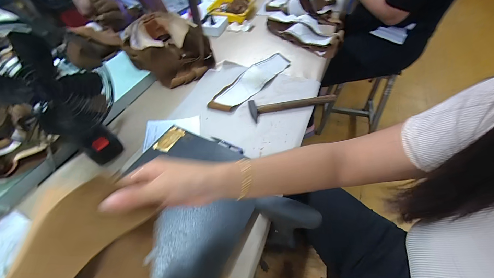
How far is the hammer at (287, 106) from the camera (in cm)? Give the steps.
Opposite edges: (248, 106), (336, 99)
Real size across the line of sight ≈ 26.1 cm
Size in pixels = √((336 - 248)² + (106 - 99)²) = 88 px
Focal length ≈ 210 px
Distance from the camera = focal length × real size / size in pixels = 210 × 26.1 / 88 = 62.3 cm
